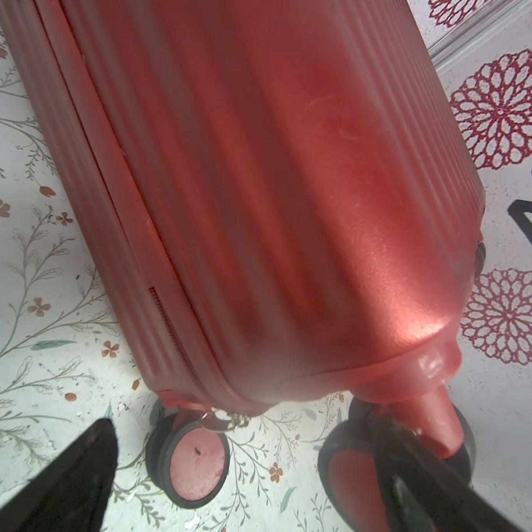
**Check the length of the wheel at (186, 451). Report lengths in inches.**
2.6 in

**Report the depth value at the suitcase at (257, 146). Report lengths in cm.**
11.0 cm

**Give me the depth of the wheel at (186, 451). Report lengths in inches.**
8.6 in

